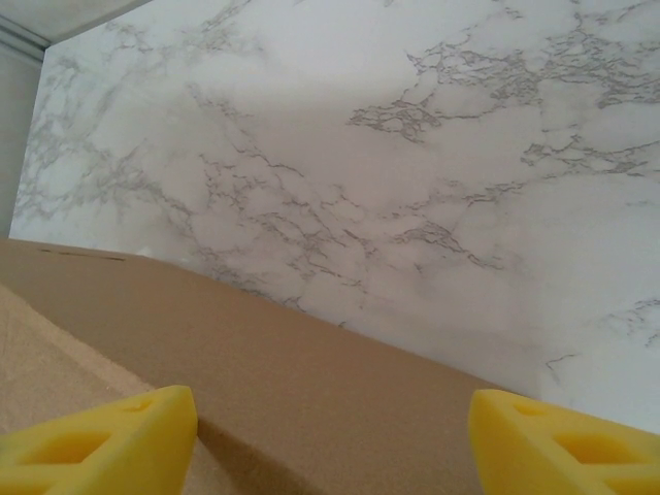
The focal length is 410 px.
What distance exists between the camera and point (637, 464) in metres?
0.061

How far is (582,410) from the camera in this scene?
0.186 metres

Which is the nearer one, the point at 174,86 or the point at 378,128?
the point at 378,128

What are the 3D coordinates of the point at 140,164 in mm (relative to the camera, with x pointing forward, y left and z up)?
(413, 193, 88)

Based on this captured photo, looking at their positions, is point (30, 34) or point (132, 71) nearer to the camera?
point (132, 71)

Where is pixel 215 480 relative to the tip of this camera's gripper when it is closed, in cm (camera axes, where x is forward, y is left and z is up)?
(0.3, 2.8, -1.9)

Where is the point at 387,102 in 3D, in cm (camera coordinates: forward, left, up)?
(26.5, -3.8, 9.7)

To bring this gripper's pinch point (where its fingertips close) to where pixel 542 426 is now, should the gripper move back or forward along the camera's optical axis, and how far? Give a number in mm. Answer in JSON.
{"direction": "back", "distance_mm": 22}

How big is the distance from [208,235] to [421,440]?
26.6 centimetres

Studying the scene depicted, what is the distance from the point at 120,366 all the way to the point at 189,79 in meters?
0.342

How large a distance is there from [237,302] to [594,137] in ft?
0.711

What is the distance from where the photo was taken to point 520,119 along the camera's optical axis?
21.8cm

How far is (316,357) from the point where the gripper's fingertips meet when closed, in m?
0.086

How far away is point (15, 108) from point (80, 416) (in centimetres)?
74.3

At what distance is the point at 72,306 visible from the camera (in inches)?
6.27

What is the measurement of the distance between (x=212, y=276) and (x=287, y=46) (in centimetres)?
19.4

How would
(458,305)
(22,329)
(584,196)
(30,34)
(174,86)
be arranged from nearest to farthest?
(22,329) → (584,196) → (458,305) → (174,86) → (30,34)

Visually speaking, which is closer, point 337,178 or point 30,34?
point 337,178

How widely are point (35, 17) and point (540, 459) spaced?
0.763m

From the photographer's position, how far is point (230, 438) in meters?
0.096

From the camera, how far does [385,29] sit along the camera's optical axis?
10.77 inches

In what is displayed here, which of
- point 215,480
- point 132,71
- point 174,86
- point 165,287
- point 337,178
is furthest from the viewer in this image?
point 132,71

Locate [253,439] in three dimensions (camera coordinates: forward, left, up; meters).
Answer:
(0.096, 0.018, -0.045)

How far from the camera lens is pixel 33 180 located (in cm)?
55.3

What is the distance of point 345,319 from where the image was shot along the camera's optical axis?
260 mm

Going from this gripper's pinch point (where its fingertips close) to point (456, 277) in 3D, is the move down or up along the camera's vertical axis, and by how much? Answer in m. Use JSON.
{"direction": "up", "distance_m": 0.021}

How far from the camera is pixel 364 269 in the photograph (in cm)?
25.7
